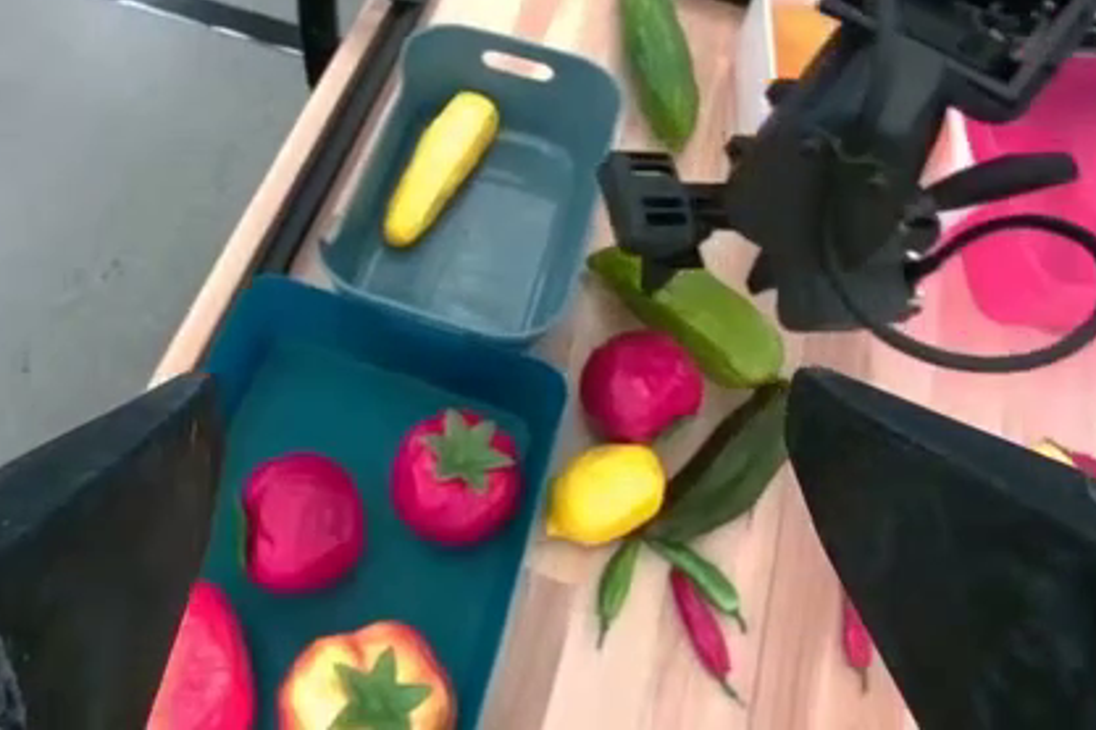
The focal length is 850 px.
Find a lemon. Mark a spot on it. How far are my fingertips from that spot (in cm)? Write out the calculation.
Where the fingertips would meet: pixel (508, 415), depth ≈ 11.0 cm
Lemon: pixel (611, 484), depth ≈ 44.4 cm
Forward = object depth - fingertip depth = 44.4 - 11.0 = 33.4 cm
Right of the fingertips ≈ 8.5 cm
Down from the fingertips ≈ 9.5 cm
Total distance = sqrt(forward^2 + right^2 + down^2) = sqrt(33.4^2 + 8.5^2 + 9.5^2) = 35.7 cm
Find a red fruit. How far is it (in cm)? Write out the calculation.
Position in the image: (453, 468)
Edge pixels: (456, 410), (456, 544)
Apparent size = 544 - 410 = 134 px
Real size ≈ 6.6 cm
Depth = focal length * real size / apparent size = 850 * 6.6 / 134 = 41.9 cm
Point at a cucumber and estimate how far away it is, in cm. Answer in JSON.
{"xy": [650, 32], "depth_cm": 61.6}
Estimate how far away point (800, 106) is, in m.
0.312
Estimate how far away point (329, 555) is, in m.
0.410
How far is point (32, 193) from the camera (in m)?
1.547
